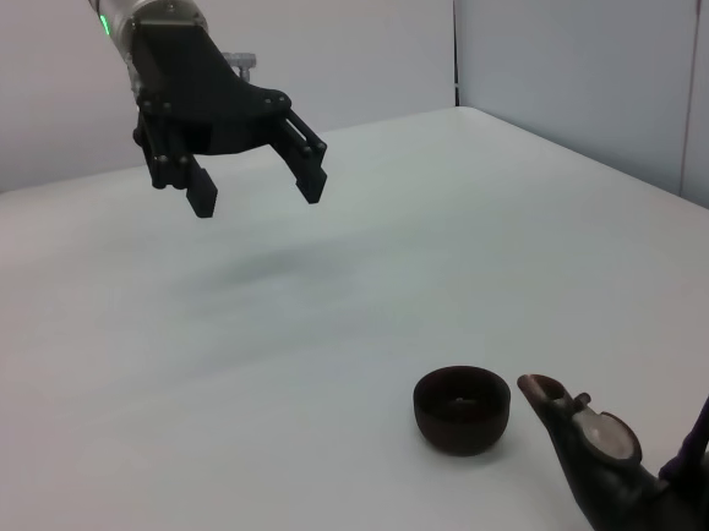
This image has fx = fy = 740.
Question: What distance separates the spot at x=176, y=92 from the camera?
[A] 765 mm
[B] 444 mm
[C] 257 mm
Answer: [B]

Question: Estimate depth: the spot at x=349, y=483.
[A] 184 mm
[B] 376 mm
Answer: [B]

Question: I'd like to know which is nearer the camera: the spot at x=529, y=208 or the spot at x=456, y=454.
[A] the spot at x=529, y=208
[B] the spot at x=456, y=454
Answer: [B]

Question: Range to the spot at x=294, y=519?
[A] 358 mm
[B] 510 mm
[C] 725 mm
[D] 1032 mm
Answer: [A]

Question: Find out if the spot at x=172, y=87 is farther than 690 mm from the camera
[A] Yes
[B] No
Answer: [B]

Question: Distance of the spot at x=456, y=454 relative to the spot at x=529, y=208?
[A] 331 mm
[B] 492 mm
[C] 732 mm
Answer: [A]

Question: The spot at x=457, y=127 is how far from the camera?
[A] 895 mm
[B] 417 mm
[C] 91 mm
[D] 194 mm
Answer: [A]

